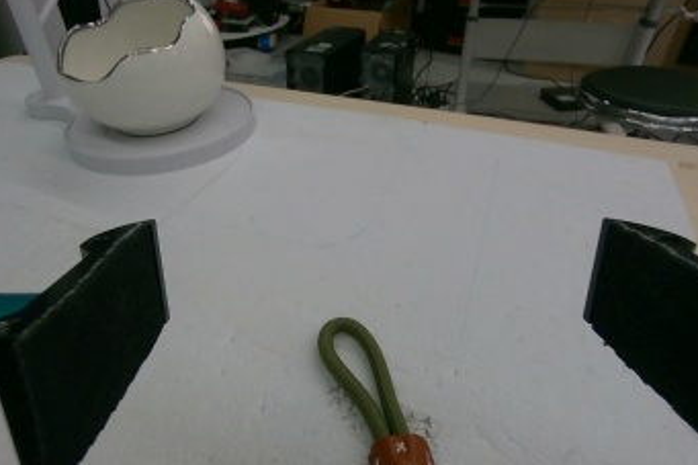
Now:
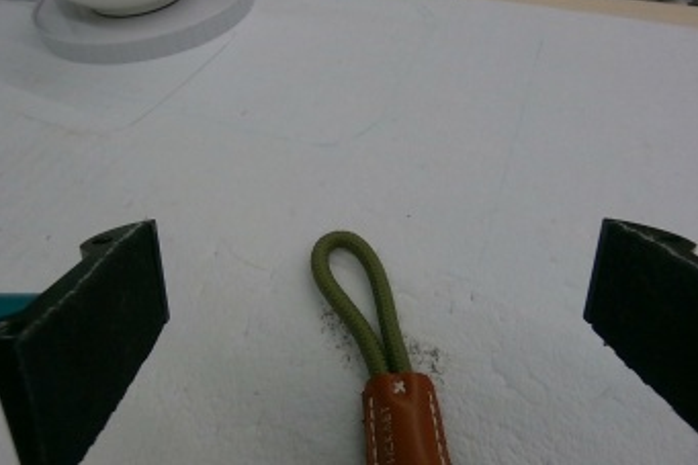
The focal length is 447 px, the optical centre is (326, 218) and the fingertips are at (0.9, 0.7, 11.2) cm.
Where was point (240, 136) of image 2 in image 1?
[249, 238]
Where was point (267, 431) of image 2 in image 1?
out of view
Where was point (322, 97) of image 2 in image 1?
[318, 205]
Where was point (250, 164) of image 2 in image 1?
[260, 262]
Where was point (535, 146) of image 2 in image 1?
[498, 246]
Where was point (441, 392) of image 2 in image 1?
[435, 454]
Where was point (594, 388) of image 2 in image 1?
[563, 447]
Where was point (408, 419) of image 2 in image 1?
out of view
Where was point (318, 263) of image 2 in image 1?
[324, 344]
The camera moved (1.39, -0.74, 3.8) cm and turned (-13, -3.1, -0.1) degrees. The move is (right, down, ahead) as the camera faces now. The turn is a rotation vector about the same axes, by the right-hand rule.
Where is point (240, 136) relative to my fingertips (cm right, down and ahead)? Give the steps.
In image 1: (249, 238)
Lens distortion: small
Without the rotation = (249, 238) rotated by (13, 3.1, 0.1) degrees = (273, 136)
Shift in x = 273 - 240 = 33 px
Pixels from centre = 273 - 326 = -53 px
Depth = (focal length * move right - pixels from centre * move ahead) / shift = (447 * 1.39 - (-53) * 3.8) / 33 = (621.33 - (-201.4)) / 33 = 822.73 / 33 = 24.9 cm
Right of the camera = (x - centre x) * depth / focal length = (240 - 326) * 24.9 / 447 = -4.8 cm
Down from the camera = (y - centre y) * depth / focal length = (136 - 218) * 24.9 / 447 = -4.6 cm
Offset = (right, down, depth) - fingertips = (-4.8, -4.6, 24.9) - (0.9, 0.7, 11.2) = (-5.7, -5.3, 13.7) cm
Would the fingertips close on that exact spot? no
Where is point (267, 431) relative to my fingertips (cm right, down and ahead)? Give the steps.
In image 1: out of view, so can't triangulate
Estimated depth ~ 14.7 cm
Right of the camera = (x - centre x) * depth / focal length = (267 - 326) * 14.7 / 447 = -1.9 cm
Down from the camera = (y - centre y) * depth / focal length = (431 - 218) * 14.7 / 447 = 7.0 cm
Offset = (right, down, depth) - fingertips = (-1.9, 7.0, 14.7) - (0.9, 0.7, 11.2) = (-2.8, 6.3, 3.5) cm
Would the fingertips close on that exact spot? no
